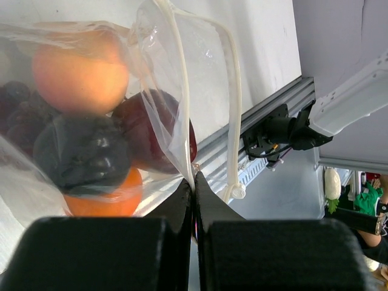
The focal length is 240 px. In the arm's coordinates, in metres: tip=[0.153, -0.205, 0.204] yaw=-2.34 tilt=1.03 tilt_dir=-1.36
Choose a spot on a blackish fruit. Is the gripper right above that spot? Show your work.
Blackish fruit: pixel (82, 154)
Where the gripper would land: (87, 151)
Offset right in the picture ≈ -0.045 m
Offset up in the picture ≈ 0.012 m
Picture right, in the arm's axes = (cos(yaw), sin(yaw)) = (cos(-2.34), sin(-2.34)) = (-0.696, -0.718)
Picture up, in the arm's axes = (-sin(yaw), cos(yaw)) = (0.718, -0.696)
Move = offset right * picture right + offset up * picture up = -0.045 * (-0.696, -0.718) + 0.012 * (0.718, -0.696) = (0.040, 0.024) m
Goal = tip + move = (0.153, -0.205) + (0.040, 0.024) = (0.193, -0.181) m
Distance to move = sqrt(0.040^2 + 0.024^2) = 0.047 m
Lined up (within 0.02 m)? 0.047 >= 0.02, so no
